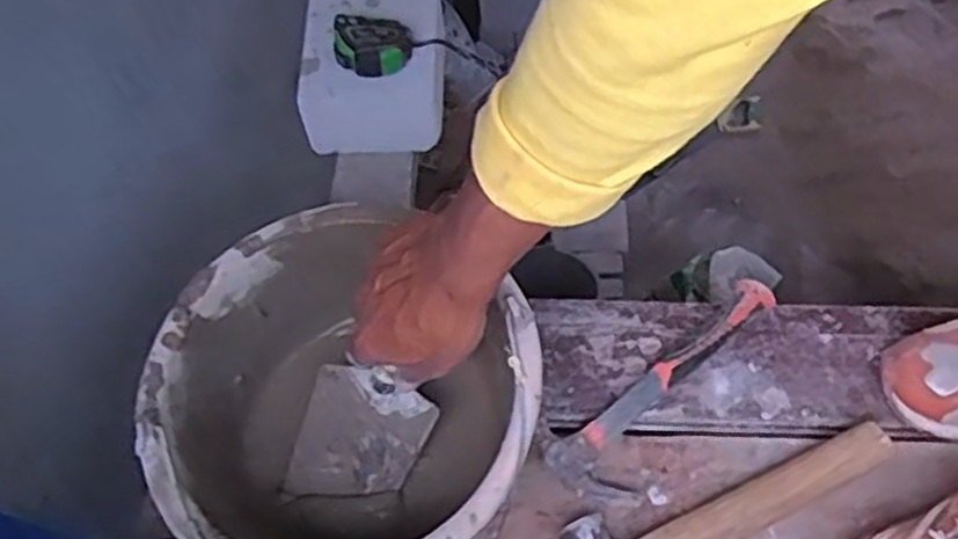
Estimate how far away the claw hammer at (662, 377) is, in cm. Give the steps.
Edge pixels: (564, 483), (776, 301)
Real size across the line of sight ≈ 25.2 cm
Size in pixels = √((776 - 564)² + (483 - 301)²) = 279 px
Focal length ≈ 850 px
Distance from the camera = focal length · real size / size in pixels = 850 · 25.2 / 279 = 76.8 cm
